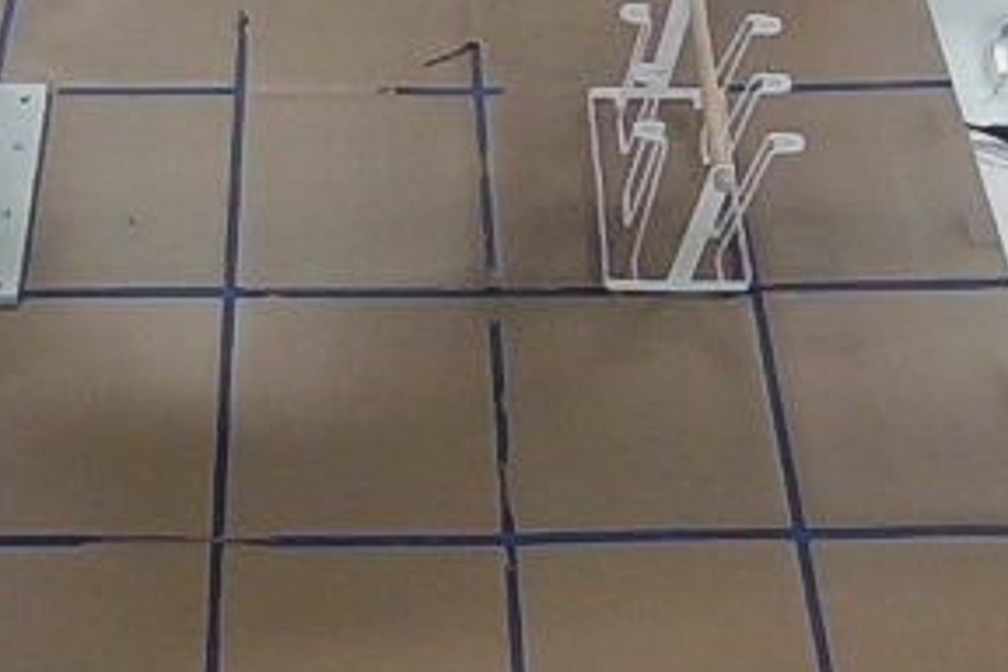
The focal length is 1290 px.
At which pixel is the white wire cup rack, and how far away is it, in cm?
(673, 183), 122.5 cm
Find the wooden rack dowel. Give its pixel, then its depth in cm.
(722, 180), 102.9 cm
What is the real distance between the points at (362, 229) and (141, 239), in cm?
20.7
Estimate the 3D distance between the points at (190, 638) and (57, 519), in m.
0.154
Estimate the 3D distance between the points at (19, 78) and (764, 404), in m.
0.784
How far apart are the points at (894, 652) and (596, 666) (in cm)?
23.2
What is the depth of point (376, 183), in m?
1.241
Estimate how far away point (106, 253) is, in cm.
120.1
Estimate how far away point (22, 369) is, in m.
1.143
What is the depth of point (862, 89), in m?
1.293
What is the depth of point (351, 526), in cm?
106.5
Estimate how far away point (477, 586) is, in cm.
103.8
